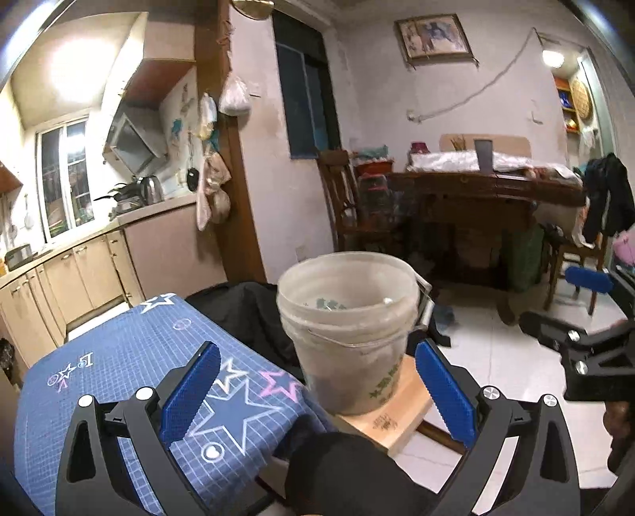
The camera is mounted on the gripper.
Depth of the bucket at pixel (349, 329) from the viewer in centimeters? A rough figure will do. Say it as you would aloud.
Thirty-two centimetres
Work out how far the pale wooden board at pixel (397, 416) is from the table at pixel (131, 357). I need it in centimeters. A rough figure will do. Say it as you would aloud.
Fifty-three centimetres
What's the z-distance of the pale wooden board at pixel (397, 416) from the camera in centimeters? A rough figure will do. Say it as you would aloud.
Forty centimetres
